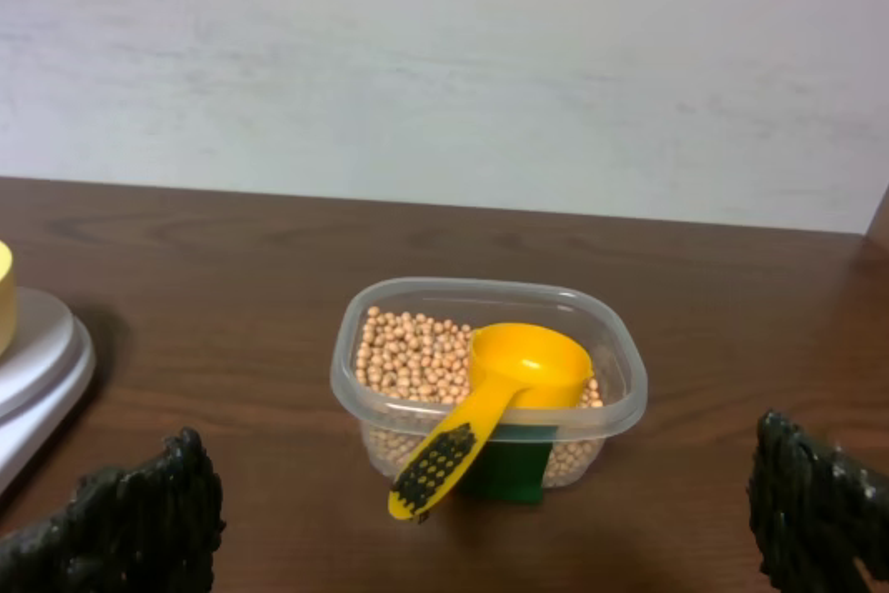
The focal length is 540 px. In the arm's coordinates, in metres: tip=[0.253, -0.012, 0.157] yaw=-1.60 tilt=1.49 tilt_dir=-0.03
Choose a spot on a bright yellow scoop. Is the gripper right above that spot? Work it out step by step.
Bright yellow scoop: pixel (530, 365)
Where the gripper would land: below the image
Error right in the image ≈ 0.040 m
Error up in the image ≈ 0.172 m
Image right, in the arm's axes = (cos(yaw), sin(yaw)) = (cos(-1.60), sin(-1.60)) = (-0.029, -1.000)
Image up, in the arm's axes = (-sin(yaw), cos(yaw)) = (1.000, -0.029)
Move = error right × image right + error up × image up = 0.040 × (-0.029, -1.000) + 0.172 × (1.000, -0.029) = (0.171, -0.045) m
Goal = tip + move = (0.253, -0.012) + (0.171, -0.045) = (0.424, -0.057) m
Distance to move = √(0.171² + (-0.045)²) = 0.177 m
Lined up (within 0.02 m)? 0.177 ≥ 0.02, so no
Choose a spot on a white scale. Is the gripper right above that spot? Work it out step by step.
White scale: pixel (4, 410)
Where the gripper would land: below the image
Error right in the image ≈ -0.224 m
Error up in the image ≈ 0.137 m
Image right, in the arm's axes = (cos(yaw), sin(yaw)) = (cos(-1.60), sin(-1.60)) = (-0.029, -1.000)
Image up, in the arm's axes = (-sin(yaw), cos(yaw)) = (1.000, -0.029)
Move = error right × image right + error up × image up = -0.224 × (-0.029, -1.000) + 0.137 × (1.000, -0.029) = (0.143, 0.220) m
Goal = tip + move = (0.253, -0.012) + (0.143, 0.220) = (0.396, 0.208) m
Distance to move = √(0.143² + 0.220²) = 0.262 m
Lined up (within 0.02 m)? 0.262 ≥ 0.02, so no
